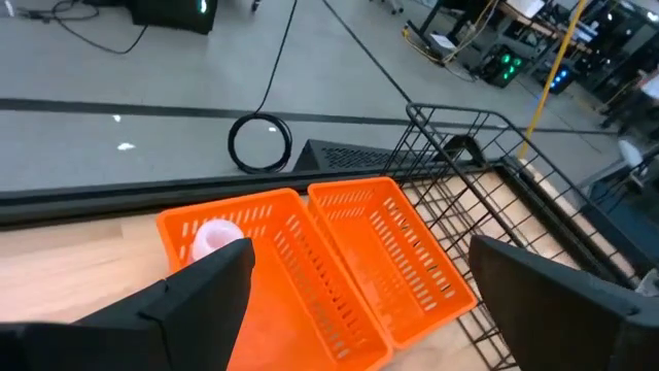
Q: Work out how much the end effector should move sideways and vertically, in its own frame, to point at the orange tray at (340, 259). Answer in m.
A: 0.004 left, then 0.096 down
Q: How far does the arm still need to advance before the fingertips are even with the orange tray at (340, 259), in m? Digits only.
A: 0.148
